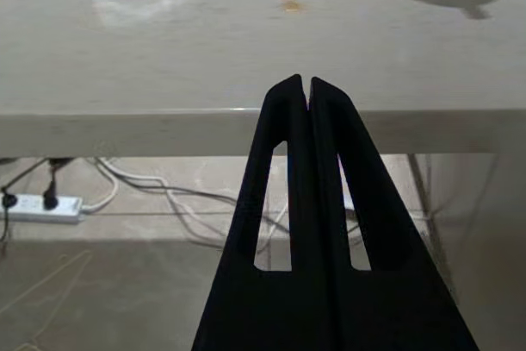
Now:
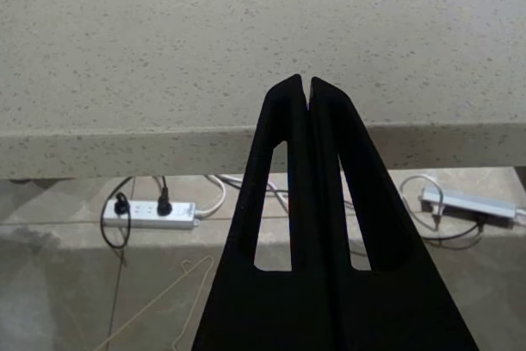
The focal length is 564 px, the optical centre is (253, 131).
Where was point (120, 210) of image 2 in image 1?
[7, 204]
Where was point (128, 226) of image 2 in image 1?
[12, 219]
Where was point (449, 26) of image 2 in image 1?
[79, 19]
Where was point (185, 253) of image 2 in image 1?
[65, 248]
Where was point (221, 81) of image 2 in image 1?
out of view
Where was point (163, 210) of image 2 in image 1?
[49, 205]
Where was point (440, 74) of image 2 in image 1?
[26, 66]
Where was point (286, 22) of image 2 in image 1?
out of view
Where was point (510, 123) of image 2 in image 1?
[55, 114]
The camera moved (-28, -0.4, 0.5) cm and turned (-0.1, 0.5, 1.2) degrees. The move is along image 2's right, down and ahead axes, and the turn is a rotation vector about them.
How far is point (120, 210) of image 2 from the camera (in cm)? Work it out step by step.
Match in image 1: (7, 204)
Lens distortion: small
Without the rotation = (7, 204) rotated by (0.1, -0.5, -1.2) degrees = (3, 208)
Disparity in x = 3 − 120 = -117 px
Pixels from centre = 3 − 253 = -250 px
Depth = (focal length × move right − pixels from centre × move ahead) ÷ disparity = (564 × (-28) − (-250) × 0.5) ÷ (-117) = (-15792 − (-125)) ÷ (-117) = -15667 ÷ (-117) = 133.9 cm
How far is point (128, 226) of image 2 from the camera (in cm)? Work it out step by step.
Match in image 1: (12, 219)
Lens distortion: small
Without the rotation = (12, 219) rotated by (0.1, -0.5, -1.2) degrees = (8, 223)
Disparity in x = 8 − 128 = -120 px
Pixels from centre = 8 − 253 = -245 px
Depth = (focal length × move right − pixels from centre × move ahead) ÷ disparity = (564 × (-28) − (-245) × 0.5) ÷ (-120) = (-15792 − (-122.5)) ÷ (-120) = -15669.5 ÷ (-120) = 130.6 cm
